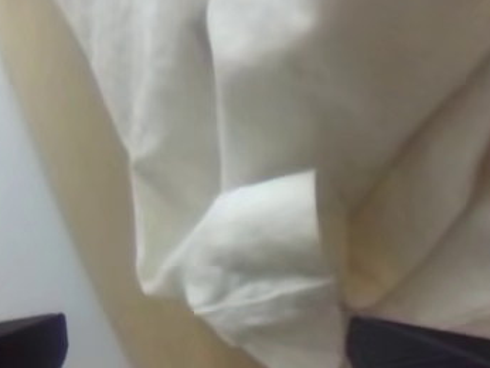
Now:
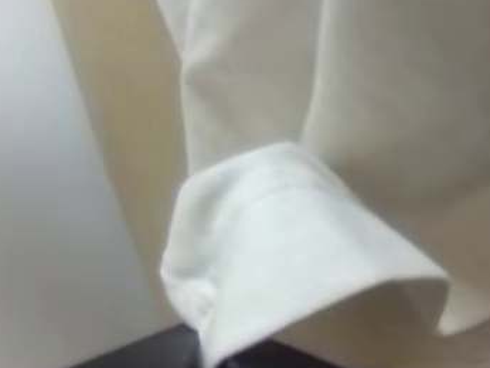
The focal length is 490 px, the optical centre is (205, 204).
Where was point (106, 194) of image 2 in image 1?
[65, 248]
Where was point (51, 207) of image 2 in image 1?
[17, 262]
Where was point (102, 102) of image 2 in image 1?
[60, 170]
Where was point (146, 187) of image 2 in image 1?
[102, 240]
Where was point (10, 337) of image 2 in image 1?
out of view
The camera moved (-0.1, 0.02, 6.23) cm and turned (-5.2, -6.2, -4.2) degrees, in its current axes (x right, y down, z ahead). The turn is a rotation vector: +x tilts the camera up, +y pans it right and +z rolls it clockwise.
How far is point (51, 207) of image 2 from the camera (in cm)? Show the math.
Same point in image 1: (17, 262)
Lens distortion: too large to triangulate
Depth ≈ 46.3 cm
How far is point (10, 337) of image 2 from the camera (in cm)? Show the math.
Same point in image 1: out of view, so can't triangulate
Depth ≈ 41.4 cm
